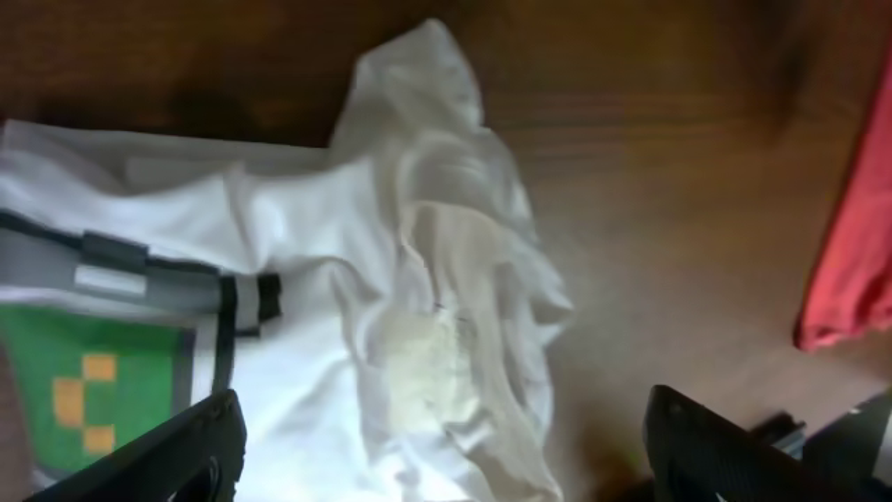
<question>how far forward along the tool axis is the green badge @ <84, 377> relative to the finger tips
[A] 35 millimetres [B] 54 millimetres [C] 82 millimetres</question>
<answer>B</answer>
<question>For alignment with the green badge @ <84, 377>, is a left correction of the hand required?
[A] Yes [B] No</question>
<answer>A</answer>
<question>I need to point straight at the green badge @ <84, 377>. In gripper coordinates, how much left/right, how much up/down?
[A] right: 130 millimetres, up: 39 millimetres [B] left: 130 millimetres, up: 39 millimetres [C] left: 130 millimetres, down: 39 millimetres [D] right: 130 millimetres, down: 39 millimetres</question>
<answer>C</answer>
